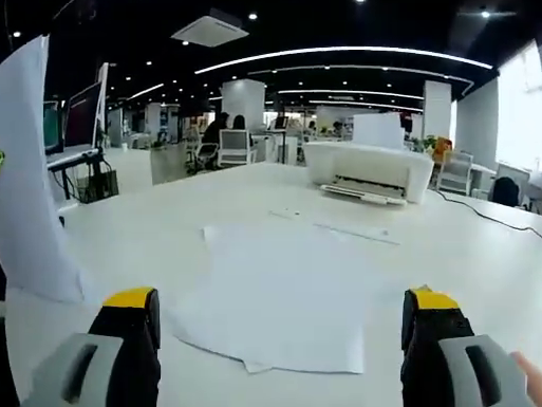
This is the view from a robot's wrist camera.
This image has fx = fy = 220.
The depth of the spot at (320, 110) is 515.7 centimetres.
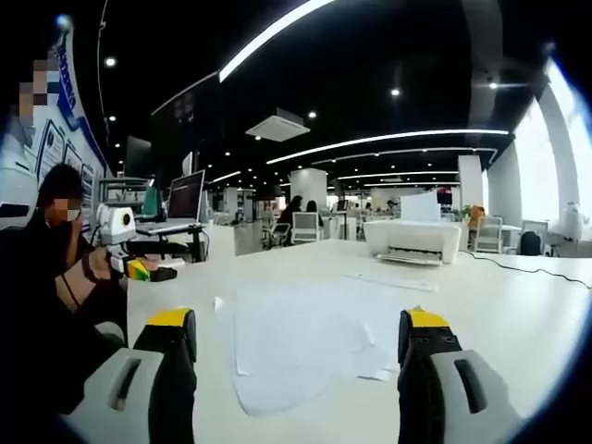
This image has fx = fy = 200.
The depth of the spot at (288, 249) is 99.0 centimetres.
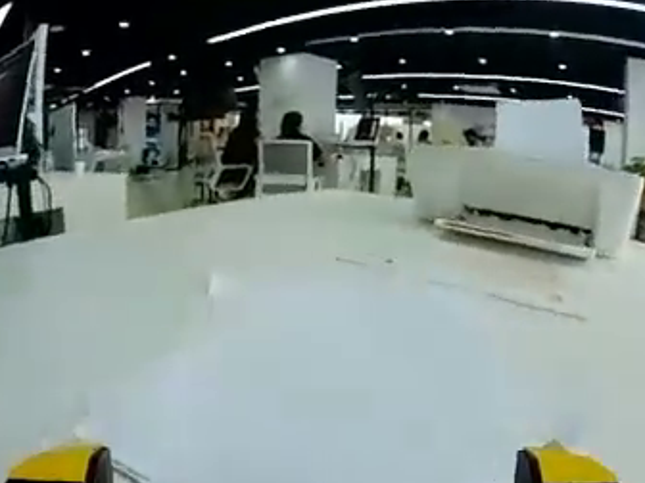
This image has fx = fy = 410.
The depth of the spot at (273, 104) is 547.6 centimetres.
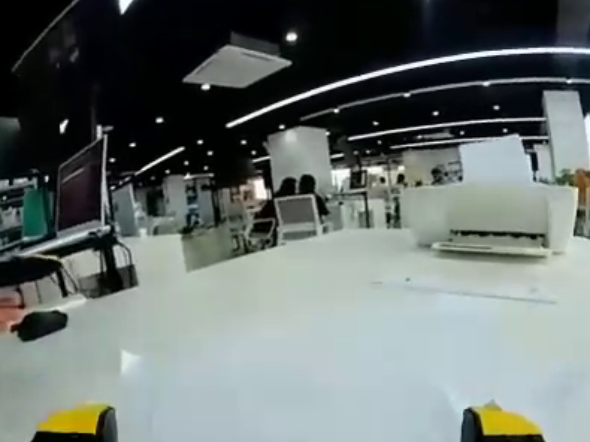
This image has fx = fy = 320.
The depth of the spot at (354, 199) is 391.2 centimetres.
